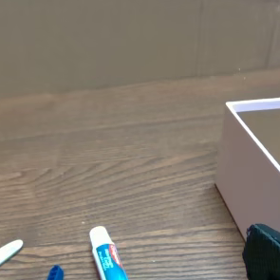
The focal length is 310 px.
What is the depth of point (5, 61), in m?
0.573
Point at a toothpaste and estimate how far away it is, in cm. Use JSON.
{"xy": [110, 263], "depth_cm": 25.0}
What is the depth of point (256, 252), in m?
0.089
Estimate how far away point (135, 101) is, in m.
0.548
